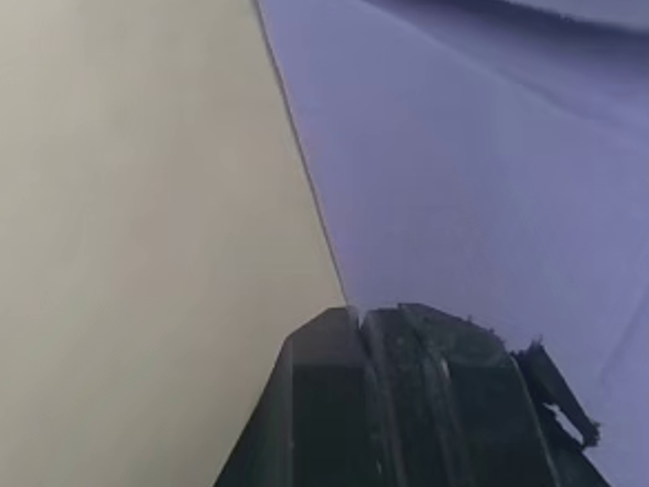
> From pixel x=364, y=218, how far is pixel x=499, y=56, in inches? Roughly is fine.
About 1in
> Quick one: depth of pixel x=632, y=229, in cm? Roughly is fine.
About 10cm
